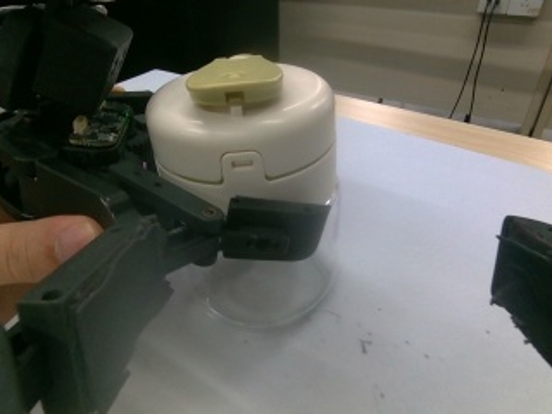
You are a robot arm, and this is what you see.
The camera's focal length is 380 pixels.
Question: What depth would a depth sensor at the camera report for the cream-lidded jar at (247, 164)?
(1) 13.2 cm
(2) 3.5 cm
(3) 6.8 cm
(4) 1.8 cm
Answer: (1) 13.2 cm

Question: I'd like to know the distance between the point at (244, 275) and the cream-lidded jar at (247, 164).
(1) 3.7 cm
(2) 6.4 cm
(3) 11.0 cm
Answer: (3) 11.0 cm

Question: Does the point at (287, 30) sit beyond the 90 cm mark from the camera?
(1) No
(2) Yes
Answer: (2) Yes

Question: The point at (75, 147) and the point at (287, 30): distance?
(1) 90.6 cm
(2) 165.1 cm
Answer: (2) 165.1 cm

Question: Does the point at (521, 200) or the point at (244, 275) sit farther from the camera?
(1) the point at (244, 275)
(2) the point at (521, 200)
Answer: (2) the point at (521, 200)

